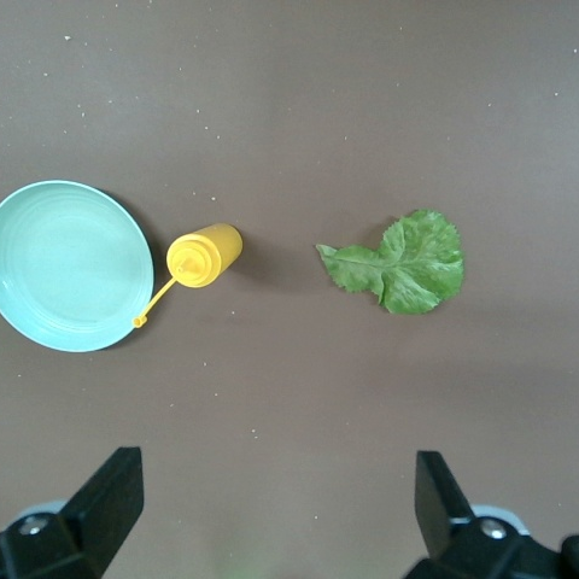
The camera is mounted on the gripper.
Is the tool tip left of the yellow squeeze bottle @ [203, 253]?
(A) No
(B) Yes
(A) No
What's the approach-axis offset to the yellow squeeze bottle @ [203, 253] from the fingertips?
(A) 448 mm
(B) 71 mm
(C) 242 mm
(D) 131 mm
(C) 242 mm
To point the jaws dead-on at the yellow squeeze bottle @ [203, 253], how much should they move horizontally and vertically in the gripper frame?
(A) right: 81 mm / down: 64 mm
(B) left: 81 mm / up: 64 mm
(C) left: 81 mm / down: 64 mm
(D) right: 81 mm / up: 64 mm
(B) left: 81 mm / up: 64 mm
